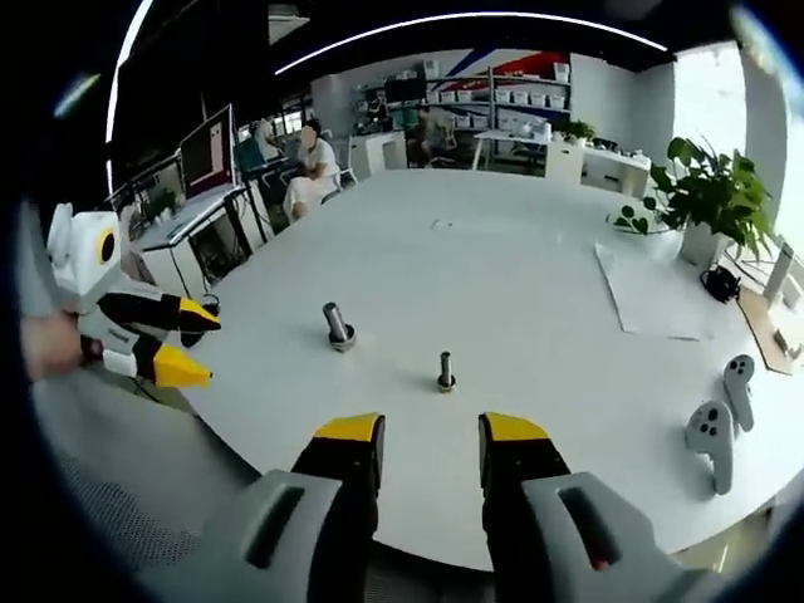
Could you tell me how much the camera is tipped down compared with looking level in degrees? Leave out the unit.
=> 40
